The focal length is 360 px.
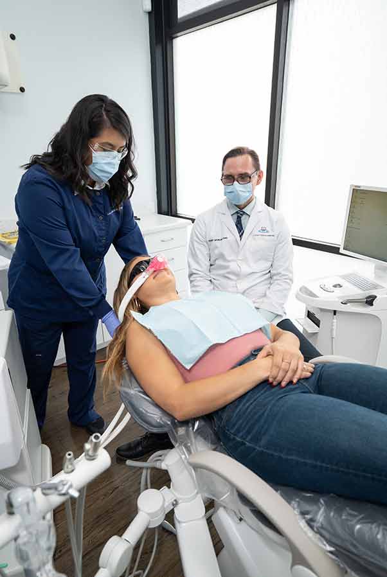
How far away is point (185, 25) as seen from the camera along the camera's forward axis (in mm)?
2703

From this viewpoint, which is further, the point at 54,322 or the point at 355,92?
the point at 355,92

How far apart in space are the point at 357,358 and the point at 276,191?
4.30ft

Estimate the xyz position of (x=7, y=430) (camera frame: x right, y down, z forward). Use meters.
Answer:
(-0.46, 0.35, 0.89)

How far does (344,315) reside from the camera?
5.48 feet

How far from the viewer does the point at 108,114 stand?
1.20 m

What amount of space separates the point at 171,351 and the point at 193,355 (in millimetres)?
60

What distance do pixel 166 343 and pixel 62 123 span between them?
2127 millimetres

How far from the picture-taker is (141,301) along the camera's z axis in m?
1.21

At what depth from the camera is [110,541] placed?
2.51 feet

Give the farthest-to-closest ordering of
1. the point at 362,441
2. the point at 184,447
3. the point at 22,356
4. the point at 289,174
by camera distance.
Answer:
1. the point at 289,174
2. the point at 22,356
3. the point at 184,447
4. the point at 362,441

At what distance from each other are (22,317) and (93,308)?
0.34m

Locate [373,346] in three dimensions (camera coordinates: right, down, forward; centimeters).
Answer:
(85, 28, 170)

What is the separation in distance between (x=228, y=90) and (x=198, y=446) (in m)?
2.57

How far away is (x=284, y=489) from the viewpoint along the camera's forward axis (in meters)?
0.82

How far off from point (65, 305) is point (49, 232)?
0.33 m

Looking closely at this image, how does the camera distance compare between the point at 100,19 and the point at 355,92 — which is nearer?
the point at 355,92

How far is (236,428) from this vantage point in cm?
91

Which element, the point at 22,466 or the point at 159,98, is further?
the point at 159,98

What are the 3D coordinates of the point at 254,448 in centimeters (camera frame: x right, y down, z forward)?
(15, 38, 86)

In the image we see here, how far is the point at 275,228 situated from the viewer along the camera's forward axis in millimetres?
1700

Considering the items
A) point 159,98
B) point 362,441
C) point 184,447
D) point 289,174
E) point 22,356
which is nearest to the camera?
point 362,441

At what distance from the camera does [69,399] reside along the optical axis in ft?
5.74
